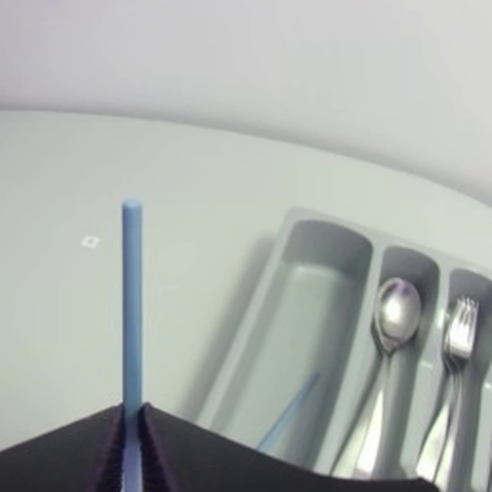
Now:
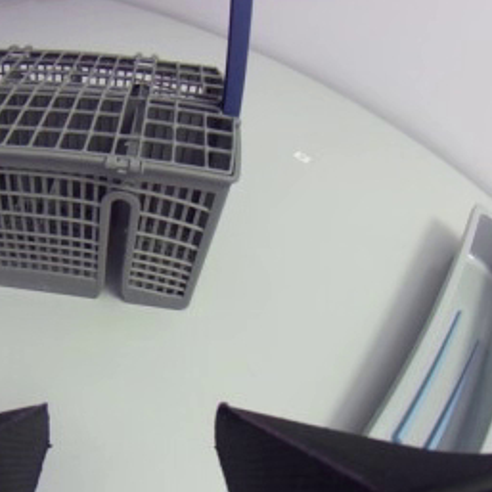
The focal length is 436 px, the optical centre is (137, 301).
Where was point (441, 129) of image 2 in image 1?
[267, 106]
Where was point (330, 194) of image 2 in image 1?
[117, 274]
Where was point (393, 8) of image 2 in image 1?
[160, 5]
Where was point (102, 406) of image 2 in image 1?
out of view
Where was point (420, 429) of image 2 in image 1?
out of view
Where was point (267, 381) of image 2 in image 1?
out of view
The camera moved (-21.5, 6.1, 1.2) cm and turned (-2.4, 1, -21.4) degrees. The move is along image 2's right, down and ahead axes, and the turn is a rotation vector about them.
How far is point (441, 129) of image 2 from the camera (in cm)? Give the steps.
In image 1: (267, 106)
Lens distortion: too large to triangulate
Depth ≈ 51.8 cm
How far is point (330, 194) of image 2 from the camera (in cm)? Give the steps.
In image 1: (117, 274)
Lens distortion: too large to triangulate
Depth ≈ 41.7 cm
